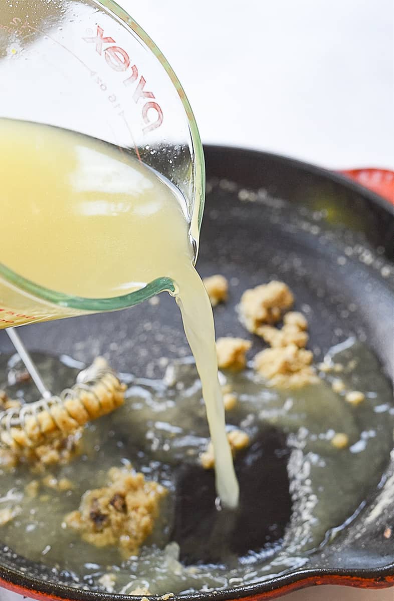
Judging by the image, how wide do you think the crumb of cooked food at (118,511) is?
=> roughly 42 mm
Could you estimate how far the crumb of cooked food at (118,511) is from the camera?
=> roughly 514 mm
